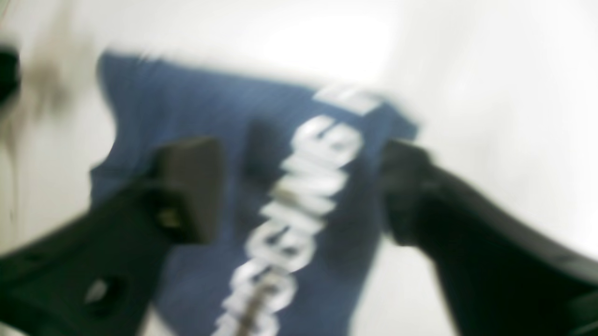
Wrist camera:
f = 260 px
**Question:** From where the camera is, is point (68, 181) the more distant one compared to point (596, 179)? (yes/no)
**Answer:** yes

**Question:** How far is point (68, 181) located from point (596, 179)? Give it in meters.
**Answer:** Best guess: 0.475 metres.

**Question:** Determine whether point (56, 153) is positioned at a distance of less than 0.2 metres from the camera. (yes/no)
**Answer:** no

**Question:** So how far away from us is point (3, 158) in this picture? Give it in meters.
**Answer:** 0.321 metres, roughly.

